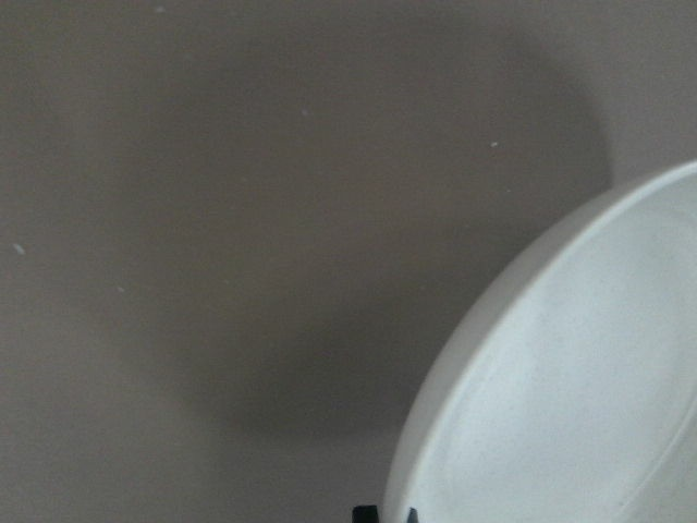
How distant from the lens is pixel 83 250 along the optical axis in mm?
165

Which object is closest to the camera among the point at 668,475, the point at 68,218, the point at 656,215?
the point at 68,218

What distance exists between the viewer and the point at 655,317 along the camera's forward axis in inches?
7.63

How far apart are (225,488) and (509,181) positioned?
0.609 feet

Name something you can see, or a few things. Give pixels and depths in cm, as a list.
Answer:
- plate [565, 381]: 18.4 cm

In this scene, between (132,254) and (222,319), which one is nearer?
(132,254)

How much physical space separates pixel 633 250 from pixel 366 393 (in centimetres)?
12.7

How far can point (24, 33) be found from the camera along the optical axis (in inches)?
5.26

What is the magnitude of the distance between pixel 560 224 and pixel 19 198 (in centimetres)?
17.6

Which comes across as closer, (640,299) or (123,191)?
(123,191)

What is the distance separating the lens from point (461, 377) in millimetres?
152

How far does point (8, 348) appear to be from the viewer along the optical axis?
0.562 feet

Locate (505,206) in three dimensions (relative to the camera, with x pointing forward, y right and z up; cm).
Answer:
(21.6, 6.7, 2.5)

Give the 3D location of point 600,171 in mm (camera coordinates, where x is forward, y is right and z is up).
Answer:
(225, 112, 41)

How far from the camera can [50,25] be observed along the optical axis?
0.135 metres

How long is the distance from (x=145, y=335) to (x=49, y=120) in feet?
0.262

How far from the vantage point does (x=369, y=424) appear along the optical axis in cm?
24.5

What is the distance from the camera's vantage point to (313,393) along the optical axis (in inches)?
8.88
